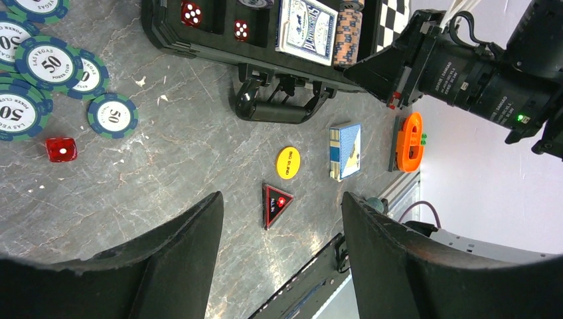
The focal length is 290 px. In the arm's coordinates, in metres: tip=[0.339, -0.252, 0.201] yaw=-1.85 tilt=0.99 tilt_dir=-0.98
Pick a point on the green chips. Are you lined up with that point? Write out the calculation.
Green chips: pixel (50, 66)
Spot straight below the gripper: (149, 154)
Error right in the picture: about -0.069 m
Error up in the picture: about 0.077 m
Picture right, in the arm's axes = (cos(yaw), sin(yaw)) = (cos(-1.85), sin(-1.85)) = (-0.276, -0.961)
Picture up, in the arm's axes = (-sin(yaw), cos(yaw)) = (0.961, -0.276)
Move = error right * picture right + error up * picture up = -0.069 * (-0.276, -0.961) + 0.077 * (0.961, -0.276) = (0.093, 0.045) m
Goal = tip + move = (0.339, -0.252) + (0.093, 0.045) = (0.432, -0.207) m
Length of the move = sqrt(0.093^2 + 0.045^2) = 0.103 m
Lined up (within 0.02 m)? 0.103 >= 0.02, so no
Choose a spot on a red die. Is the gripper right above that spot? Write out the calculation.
Red die: pixel (60, 149)
Spot straight below the gripper: (149, 154)
Error right in the picture: about -0.072 m
Error up in the picture: about 0.015 m
Picture right, in the arm's axes = (cos(yaw), sin(yaw)) = (cos(-1.85), sin(-1.85)) = (-0.276, -0.961)
Picture up, in the arm's axes = (-sin(yaw), cos(yaw)) = (0.961, -0.276)
Move = error right * picture right + error up * picture up = -0.072 * (-0.276, -0.961) + 0.015 * (0.961, -0.276) = (0.034, 0.065) m
Goal = tip + move = (0.339, -0.252) + (0.034, 0.065) = (0.373, -0.187) m
Length of the move = sqrt(0.034^2 + 0.065^2) = 0.073 m
Lined up (within 0.02 m)? 0.073 >= 0.02, so no
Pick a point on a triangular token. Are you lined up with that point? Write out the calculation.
Triangular token: pixel (275, 202)
Spot straight below the gripper: (149, 154)
Error right in the picture: about 0.165 m
Error up in the picture: about -0.089 m
Picture right, in the arm's axes = (cos(yaw), sin(yaw)) = (cos(-1.85), sin(-1.85)) = (-0.276, -0.961)
Picture up, in the arm's axes = (-sin(yaw), cos(yaw)) = (0.961, -0.276)
Move = error right * picture right + error up * picture up = 0.165 * (-0.276, -0.961) + (-0.089) * (0.961, -0.276) = (-0.131, -0.134) m
Goal = tip + move = (0.339, -0.252) + (-0.131, -0.134) = (0.208, -0.386) m
Length of the move = sqrt((-0.131)^2 + (-0.134)^2) = 0.187 m
Lined up (within 0.02 m)? 0.187 >= 0.02, so no
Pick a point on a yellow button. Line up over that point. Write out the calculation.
Yellow button: pixel (288, 163)
Spot straight below the gripper: (149, 154)
Error right in the picture: about 0.192 m
Error up in the picture: about -0.036 m
Picture right, in the arm's axes = (cos(yaw), sin(yaw)) = (cos(-1.85), sin(-1.85)) = (-0.276, -0.961)
Picture up, in the arm's axes = (-sin(yaw), cos(yaw)) = (0.961, -0.276)
Move = error right * picture right + error up * picture up = 0.192 * (-0.276, -0.961) + (-0.036) * (0.961, -0.276) = (-0.088, -0.175) m
Goal = tip + move = (0.339, -0.252) + (-0.088, -0.175) = (0.251, -0.427) m
Length of the move = sqrt((-0.088)^2 + (-0.175)^2) = 0.196 m
Lined up before the move (within 0.02 m)? 0.196 >= 0.02, so no
